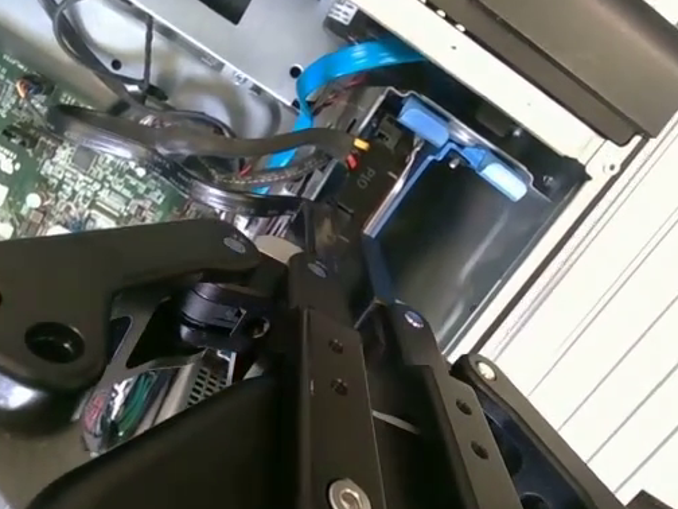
Judging by eye, point (374, 275) is 14.3 centimeters from the camera.
Relative to the camera, point (347, 193) sits at a depth of 17.5 centimeters.
The photo places point (402, 121) at a depth of 16.7 centimeters.
A string stretched from point (620, 199) to point (237, 405) would measure 33.1 centimeters.
Weighing point (620, 199) against point (369, 119) for camera distance, the nearer is point (369, 119).
